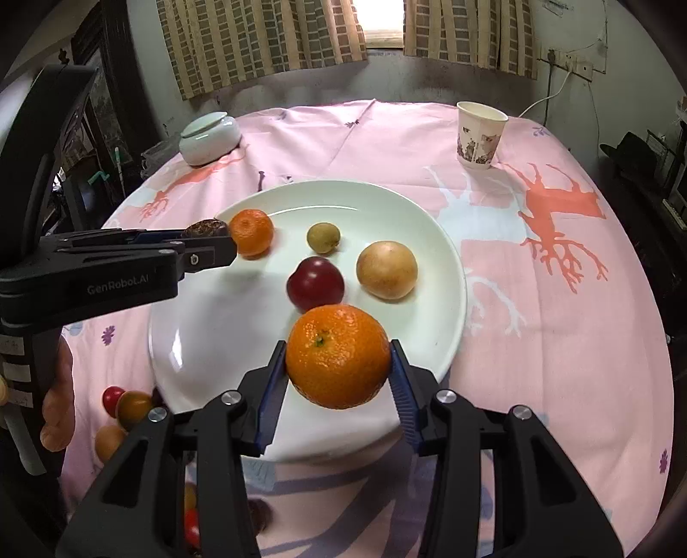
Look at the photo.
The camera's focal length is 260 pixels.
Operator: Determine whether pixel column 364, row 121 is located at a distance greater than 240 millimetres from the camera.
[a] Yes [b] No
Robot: a
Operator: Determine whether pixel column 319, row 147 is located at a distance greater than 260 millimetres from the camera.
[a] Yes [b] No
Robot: a
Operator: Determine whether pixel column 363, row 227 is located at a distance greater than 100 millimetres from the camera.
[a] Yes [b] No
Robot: a
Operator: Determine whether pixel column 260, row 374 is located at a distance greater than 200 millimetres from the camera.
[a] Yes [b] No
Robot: b
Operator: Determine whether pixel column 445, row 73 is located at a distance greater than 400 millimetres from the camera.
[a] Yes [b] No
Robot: a
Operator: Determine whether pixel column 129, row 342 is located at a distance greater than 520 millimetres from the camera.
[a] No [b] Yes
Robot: a
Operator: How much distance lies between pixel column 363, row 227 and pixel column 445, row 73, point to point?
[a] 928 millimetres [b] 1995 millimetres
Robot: a
